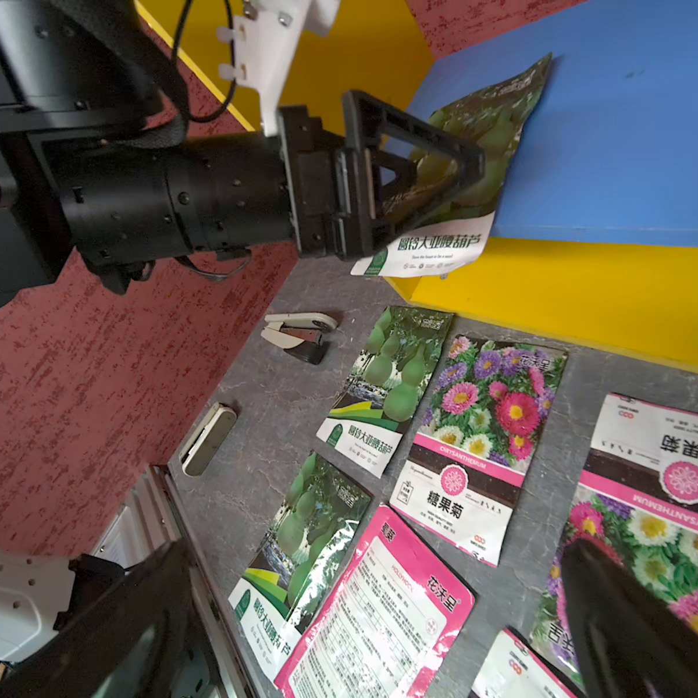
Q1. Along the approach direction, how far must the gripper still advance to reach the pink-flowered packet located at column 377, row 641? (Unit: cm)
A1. Looks like 11.9 cm.

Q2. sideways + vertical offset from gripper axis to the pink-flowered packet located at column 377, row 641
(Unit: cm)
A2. Move 0.6 cm right and 25.5 cm down.

